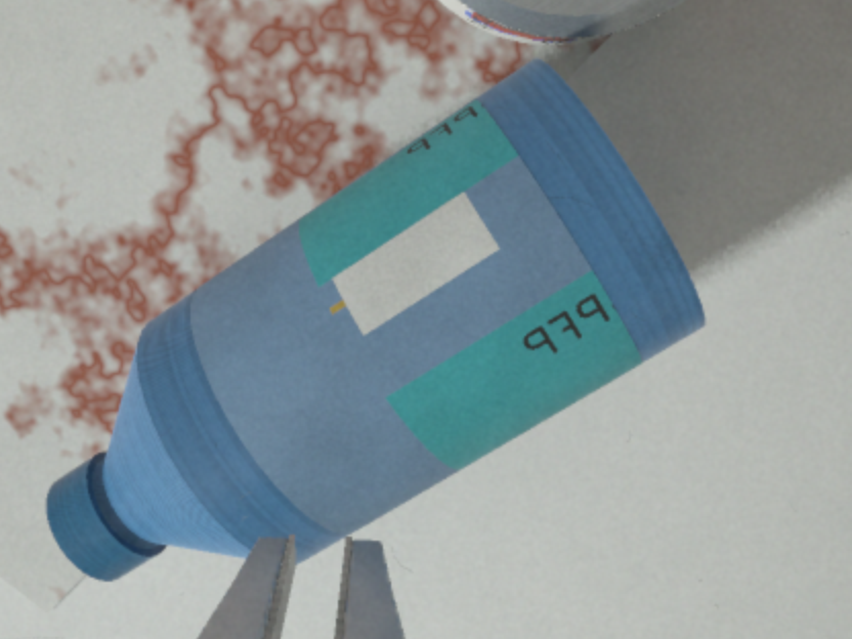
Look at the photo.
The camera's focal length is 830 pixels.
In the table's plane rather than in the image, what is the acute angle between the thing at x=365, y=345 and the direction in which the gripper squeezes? approximately 35°
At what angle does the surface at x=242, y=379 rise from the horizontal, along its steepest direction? approximately 26°
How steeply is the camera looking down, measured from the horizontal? approximately 75°
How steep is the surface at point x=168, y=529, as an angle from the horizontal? approximately 38°
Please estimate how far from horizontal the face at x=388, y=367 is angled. approximately 5°
